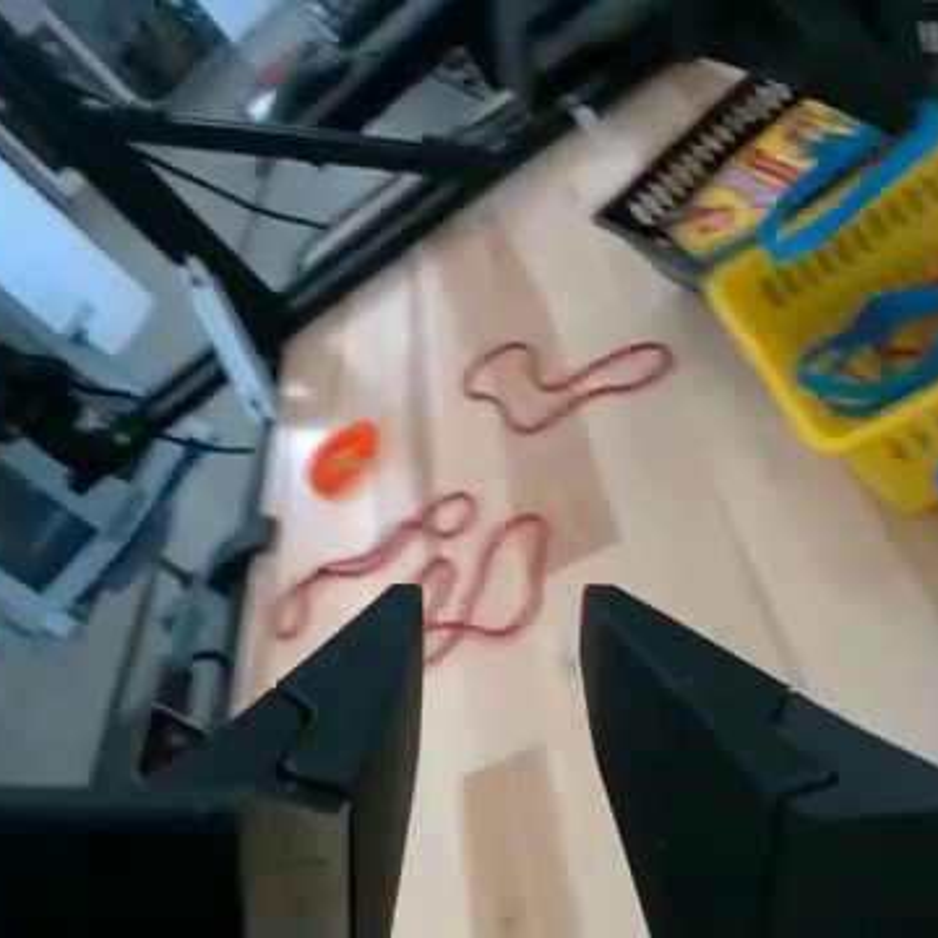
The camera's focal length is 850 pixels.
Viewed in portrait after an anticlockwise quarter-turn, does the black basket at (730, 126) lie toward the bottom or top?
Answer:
Top.
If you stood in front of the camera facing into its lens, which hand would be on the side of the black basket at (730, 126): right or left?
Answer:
Left.
